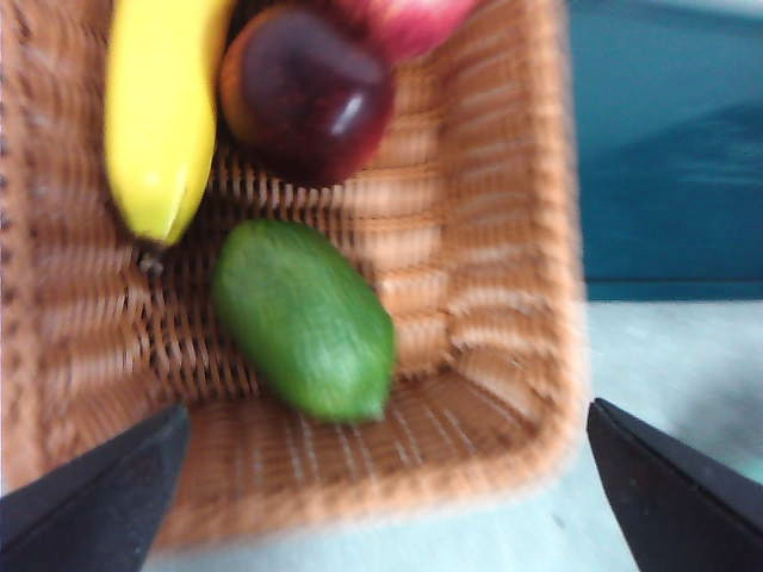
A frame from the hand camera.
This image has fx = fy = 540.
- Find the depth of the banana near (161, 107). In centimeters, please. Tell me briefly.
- 19.2 cm from the camera.
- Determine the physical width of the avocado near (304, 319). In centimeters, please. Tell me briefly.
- 5.3 cm, roughly.
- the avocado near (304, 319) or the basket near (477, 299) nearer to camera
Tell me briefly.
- The nearer one is the avocado.
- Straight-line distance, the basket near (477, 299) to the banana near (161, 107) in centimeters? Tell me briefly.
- It's about 14.5 cm.
